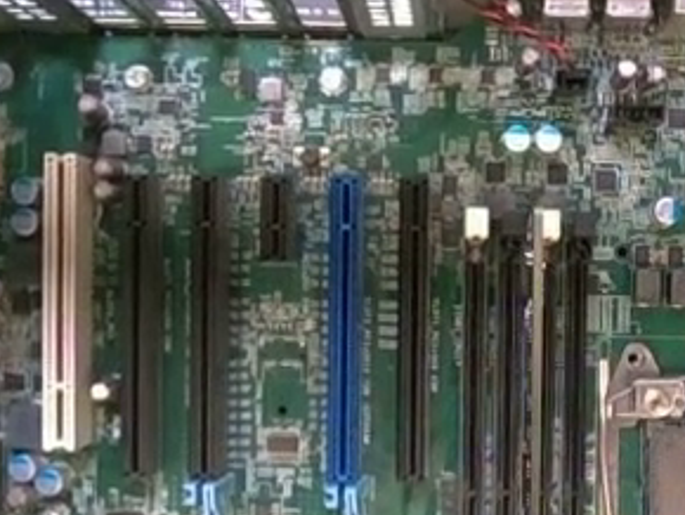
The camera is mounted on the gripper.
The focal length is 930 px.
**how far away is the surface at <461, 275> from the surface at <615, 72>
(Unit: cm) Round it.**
8 cm

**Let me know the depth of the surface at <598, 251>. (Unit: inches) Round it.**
11 in

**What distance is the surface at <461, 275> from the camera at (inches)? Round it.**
11 in

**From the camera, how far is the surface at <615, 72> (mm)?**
270 mm

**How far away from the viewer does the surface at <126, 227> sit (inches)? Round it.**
11 in

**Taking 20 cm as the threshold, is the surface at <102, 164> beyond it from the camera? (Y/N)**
Y

